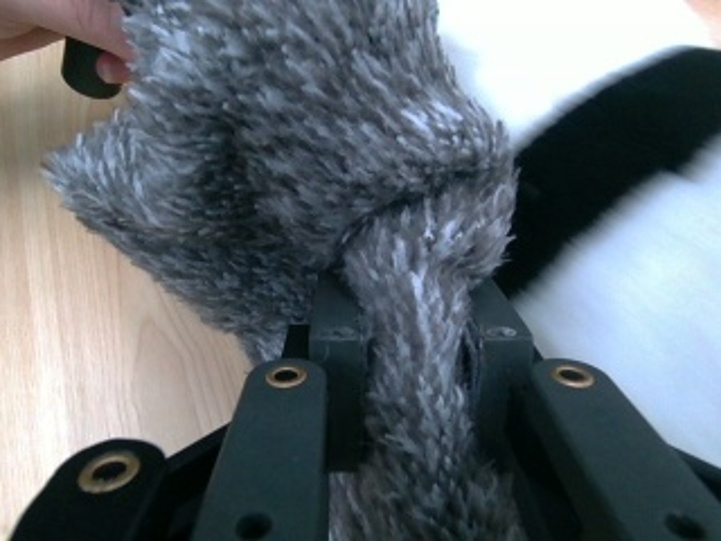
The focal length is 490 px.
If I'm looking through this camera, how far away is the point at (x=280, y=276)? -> 0.104 meters
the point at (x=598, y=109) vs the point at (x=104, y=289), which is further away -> the point at (x=104, y=289)
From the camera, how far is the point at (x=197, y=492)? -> 0.065 meters
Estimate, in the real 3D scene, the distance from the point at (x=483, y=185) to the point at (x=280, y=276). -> 0.046 meters
